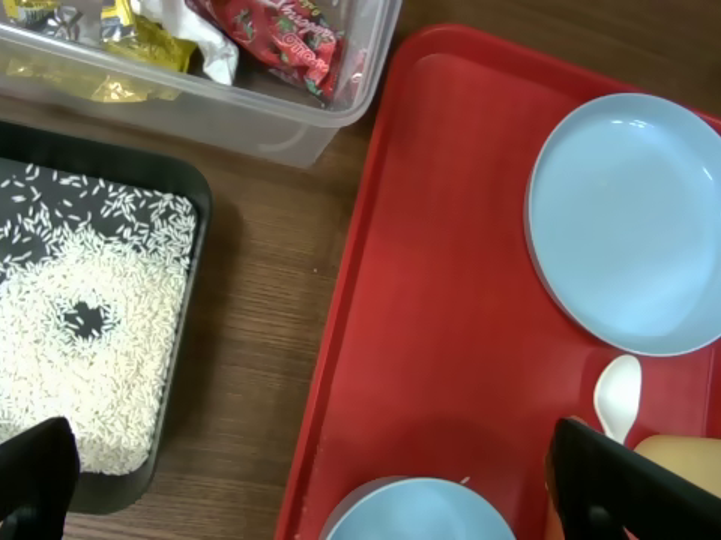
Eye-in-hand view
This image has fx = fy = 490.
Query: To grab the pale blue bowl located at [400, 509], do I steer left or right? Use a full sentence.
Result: Relative to my fingers, the pale blue bowl located at [400, 509] is on my right.
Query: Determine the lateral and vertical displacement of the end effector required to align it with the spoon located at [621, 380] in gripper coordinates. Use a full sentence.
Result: To center the spoon located at [621, 380] on the tool axis, the gripper moves 20.5 centimeters right and 13.6 centimeters down.
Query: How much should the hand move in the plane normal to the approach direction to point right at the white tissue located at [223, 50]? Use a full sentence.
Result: The in-plane displacement from the gripper axis to the white tissue located at [223, 50] amounts to 5.6 centimeters left and 6.3 centimeters up.
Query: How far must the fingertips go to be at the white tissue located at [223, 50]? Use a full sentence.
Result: Measured at the fingertips, my distance to the white tissue located at [223, 50] is 26.5 centimeters.
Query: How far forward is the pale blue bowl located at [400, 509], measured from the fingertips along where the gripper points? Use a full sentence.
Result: The forward offset of the pale blue bowl located at [400, 509] from the gripper's fingertips along the approach axis is 13.0 centimeters.
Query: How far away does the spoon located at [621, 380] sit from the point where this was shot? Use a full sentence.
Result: Measured from the camera, the spoon located at [621, 380] is 32.4 centimeters away.
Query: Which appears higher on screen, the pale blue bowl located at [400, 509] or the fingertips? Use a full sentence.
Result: The fingertips are higher in the image.
